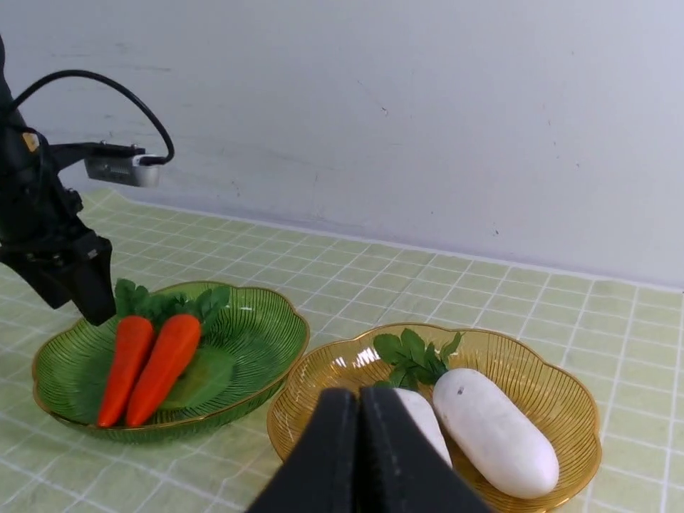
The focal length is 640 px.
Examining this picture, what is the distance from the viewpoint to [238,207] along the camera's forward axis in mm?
1039

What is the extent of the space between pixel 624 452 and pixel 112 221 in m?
0.840

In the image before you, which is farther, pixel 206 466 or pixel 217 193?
pixel 217 193

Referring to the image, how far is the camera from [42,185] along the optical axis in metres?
0.496

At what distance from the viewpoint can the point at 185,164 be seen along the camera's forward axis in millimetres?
1047

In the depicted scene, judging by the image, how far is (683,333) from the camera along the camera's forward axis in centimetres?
67.8

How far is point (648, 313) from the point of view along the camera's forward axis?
0.715 meters

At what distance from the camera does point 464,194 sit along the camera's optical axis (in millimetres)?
849

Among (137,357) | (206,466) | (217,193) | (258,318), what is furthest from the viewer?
(217,193)

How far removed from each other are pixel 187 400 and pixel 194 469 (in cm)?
9.5

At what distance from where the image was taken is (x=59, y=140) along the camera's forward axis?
1.153m

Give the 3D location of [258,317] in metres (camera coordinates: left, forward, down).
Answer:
(0.087, 0.672, 0.064)

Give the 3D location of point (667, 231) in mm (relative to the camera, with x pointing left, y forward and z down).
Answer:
(-375, 752, -28)

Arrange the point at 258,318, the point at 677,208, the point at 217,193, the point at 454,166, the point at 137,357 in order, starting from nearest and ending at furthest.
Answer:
the point at 137,357, the point at 258,318, the point at 677,208, the point at 454,166, the point at 217,193

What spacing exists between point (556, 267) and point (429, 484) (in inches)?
31.27

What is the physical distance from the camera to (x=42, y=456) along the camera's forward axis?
534mm

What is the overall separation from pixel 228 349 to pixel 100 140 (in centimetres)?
60.8

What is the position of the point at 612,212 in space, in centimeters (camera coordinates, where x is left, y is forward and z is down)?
(-32.0, 77.1, -5.2)

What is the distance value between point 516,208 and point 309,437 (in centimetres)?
76.9

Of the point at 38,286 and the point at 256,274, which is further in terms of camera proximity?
the point at 256,274

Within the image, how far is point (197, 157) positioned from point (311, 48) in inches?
11.08

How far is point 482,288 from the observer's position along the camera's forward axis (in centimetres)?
79.0

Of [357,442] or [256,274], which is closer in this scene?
[357,442]
